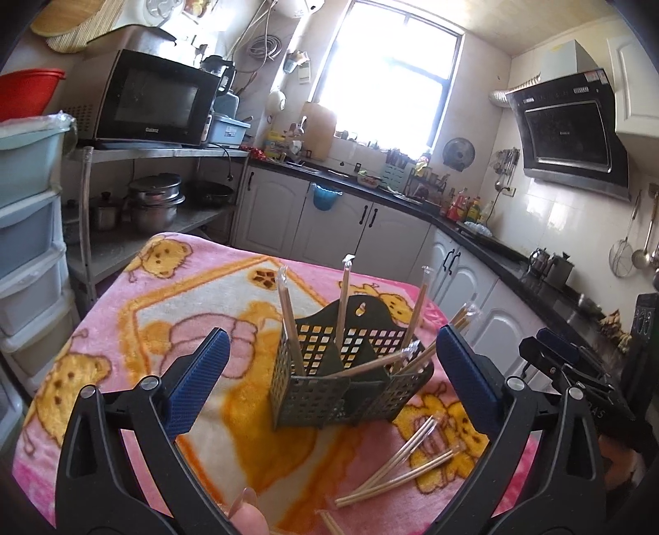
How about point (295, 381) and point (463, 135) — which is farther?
point (463, 135)

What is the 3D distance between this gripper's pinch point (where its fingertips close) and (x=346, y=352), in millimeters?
201

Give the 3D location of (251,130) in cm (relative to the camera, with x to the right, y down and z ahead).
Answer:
(-57.2, -97.7, 163.0)

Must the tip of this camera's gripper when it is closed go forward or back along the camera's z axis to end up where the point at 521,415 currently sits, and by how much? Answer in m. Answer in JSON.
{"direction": "back", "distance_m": 0.082}

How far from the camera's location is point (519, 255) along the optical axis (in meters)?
1.11

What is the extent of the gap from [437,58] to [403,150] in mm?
1092

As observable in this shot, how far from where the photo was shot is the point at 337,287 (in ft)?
2.08

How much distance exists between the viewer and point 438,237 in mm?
1424

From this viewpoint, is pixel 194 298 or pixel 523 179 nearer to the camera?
pixel 194 298

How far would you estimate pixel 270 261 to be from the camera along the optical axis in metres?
0.65

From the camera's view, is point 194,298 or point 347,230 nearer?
point 194,298

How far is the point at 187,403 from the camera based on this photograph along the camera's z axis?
0.222ft

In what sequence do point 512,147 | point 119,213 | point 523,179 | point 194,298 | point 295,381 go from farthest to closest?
point 512,147 > point 523,179 > point 119,213 > point 194,298 > point 295,381

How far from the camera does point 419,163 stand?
6.129 feet

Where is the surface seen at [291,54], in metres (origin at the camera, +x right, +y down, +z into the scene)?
(-0.289, -1.618, 1.466)

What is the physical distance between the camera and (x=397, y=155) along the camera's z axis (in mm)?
1927

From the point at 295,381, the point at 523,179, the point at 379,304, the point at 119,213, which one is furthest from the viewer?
the point at 523,179

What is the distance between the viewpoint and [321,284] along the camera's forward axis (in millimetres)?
628

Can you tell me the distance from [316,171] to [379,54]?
138.9cm

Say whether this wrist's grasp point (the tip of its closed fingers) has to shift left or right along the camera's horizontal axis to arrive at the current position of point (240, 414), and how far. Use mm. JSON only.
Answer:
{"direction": "left", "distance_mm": 107}

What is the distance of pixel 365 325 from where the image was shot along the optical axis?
301 millimetres

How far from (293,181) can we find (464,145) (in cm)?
149.0

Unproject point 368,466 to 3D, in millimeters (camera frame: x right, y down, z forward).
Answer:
(48, 246, 232)

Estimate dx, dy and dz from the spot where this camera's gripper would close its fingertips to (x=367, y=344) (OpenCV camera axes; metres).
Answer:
(0.048, 0.067, 0.174)

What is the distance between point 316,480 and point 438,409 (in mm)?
242

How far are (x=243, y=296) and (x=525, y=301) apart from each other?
0.80m

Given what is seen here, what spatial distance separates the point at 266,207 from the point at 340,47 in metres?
1.66
